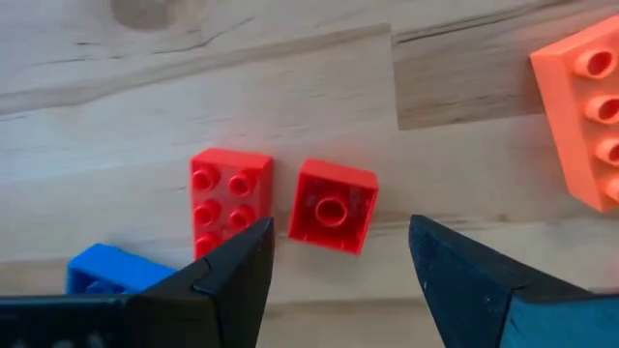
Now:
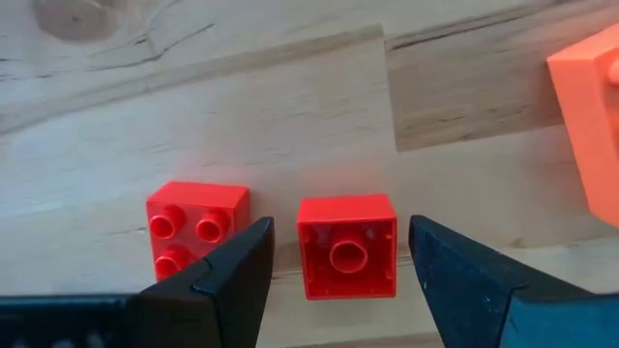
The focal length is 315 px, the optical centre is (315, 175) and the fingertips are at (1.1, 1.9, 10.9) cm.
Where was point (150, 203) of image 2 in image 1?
[193, 162]
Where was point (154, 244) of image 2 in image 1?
[194, 195]
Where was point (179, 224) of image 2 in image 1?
[215, 180]
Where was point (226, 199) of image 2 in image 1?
[255, 163]
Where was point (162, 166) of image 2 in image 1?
[204, 135]
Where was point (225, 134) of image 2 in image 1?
[257, 110]
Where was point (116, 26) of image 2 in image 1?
[174, 18]
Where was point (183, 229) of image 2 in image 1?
[218, 184]
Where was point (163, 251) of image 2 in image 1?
[201, 202]
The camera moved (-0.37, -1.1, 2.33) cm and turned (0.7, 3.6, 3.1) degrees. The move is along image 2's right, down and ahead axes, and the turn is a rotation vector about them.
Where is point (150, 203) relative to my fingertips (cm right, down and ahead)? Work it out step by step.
Match in image 1: (193, 162)
Lens distortion: small
Corrected for the turn = (193, 162) rotated by (-0.7, -3.6, -3.1) degrees = (169, 173)
Disparity in y = 173 - 203 = -30 px
Pixels from centre = 173 - 175 = -2 px
Depth = (focal length × move down - pixels from centre × move ahead) / disparity = (315 × (-1.1) - (-2) × 2.33) / (-30) = (-346.5 - (-4.66)) / (-30) = -341.84 / (-30) = 11.4 cm
Right of the camera = (x - centre x) × depth / focal length = (150 - 315) × 11.4 / 315 = -6.0 cm
Down from the camera = (y - centre y) × depth / focal length = (203 - 175) × 11.4 / 315 = 1.0 cm
From the fingertips = (right, down, depth) - fingertips = (-6.0, 1.0, 11.4) - (1.1, 1.9, 10.9) = (-7.1, -0.9, 0.5) cm
Between the fingers? no
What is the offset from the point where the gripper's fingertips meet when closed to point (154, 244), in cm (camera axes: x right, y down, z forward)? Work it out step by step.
Match in image 1: (194, 195)
Lens distortion: small
Corrected for the turn = (194, 195) rotated by (-0.7, -3.6, -3.1) degrees = (172, 207)
Disparity in y = 207 - 244 = -37 px
Pixels from centre = 207 - 175 = 32 px
Depth = (focal length × move down - pixels from centre × move ahead) / disparity = (315 × (-1.1) - 32 × 2.33) / (-37) = (-346.5 - 74.56) / (-37) = -421.06 / (-37) = 11.4 cm
Right of the camera = (x - centre x) × depth / focal length = (154 - 315) × 11.4 / 315 = -5.8 cm
Down from the camera = (y - centre y) × depth / focal length = (244 - 175) × 11.4 / 315 = 2.5 cm
From the fingertips = (right, down, depth) - fingertips = (-5.8, 2.5, 11.4) - (1.1, 1.9, 10.9) = (-6.9, 0.6, 0.5) cm
Between the fingers? no
